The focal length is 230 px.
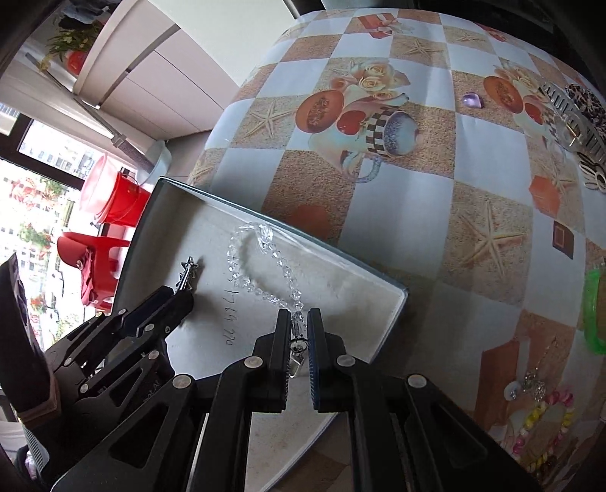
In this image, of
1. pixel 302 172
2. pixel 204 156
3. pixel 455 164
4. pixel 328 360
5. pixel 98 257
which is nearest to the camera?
pixel 328 360

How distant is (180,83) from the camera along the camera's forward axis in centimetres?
64.0

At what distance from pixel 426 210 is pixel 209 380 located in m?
0.140

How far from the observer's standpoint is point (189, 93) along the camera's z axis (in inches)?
28.15

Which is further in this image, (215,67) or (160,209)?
(215,67)

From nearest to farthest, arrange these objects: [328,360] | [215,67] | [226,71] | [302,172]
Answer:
[328,360]
[302,172]
[226,71]
[215,67]

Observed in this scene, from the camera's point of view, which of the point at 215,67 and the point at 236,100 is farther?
the point at 215,67

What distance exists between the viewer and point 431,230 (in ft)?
0.393

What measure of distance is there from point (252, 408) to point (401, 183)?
0.468 feet

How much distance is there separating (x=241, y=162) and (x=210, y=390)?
0.577ft

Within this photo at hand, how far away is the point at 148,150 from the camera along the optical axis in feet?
4.001

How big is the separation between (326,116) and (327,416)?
21.6cm

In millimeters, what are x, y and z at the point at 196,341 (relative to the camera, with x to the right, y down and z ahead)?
(-79, 66, 164)

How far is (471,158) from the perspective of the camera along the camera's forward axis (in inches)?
4.46

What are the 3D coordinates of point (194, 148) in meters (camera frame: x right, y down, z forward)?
(-0.590, -0.635, 1.152)

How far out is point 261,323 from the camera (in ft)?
0.477

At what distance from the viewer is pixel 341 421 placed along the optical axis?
0.117m

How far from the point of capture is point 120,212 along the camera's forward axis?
103.9 centimetres

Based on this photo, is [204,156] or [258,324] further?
[204,156]

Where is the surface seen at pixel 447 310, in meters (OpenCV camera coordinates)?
(0.084, 0.029, 0.108)

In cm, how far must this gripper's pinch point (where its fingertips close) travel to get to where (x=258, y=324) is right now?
3.2

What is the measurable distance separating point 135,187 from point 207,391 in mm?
1483

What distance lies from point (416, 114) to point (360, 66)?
8.5cm

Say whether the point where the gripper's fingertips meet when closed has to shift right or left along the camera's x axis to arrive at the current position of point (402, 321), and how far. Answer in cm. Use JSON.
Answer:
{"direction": "right", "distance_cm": 5.7}

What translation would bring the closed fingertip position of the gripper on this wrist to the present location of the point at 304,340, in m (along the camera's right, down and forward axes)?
(0.003, 0.011, 0.000)

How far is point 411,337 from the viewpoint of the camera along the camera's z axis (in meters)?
0.114

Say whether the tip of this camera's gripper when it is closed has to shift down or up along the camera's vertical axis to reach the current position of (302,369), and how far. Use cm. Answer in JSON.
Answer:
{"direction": "down", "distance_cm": 3.1}
